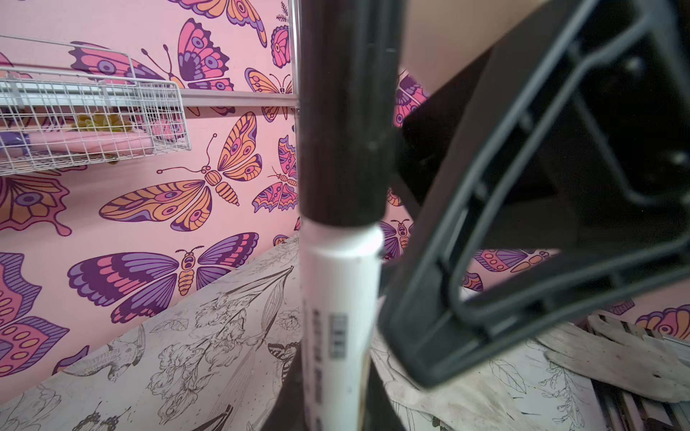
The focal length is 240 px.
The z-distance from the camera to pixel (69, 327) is 40.7 centimetres.
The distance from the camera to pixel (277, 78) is 67.3 centimetres.
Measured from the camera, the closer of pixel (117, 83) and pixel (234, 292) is pixel (117, 83).
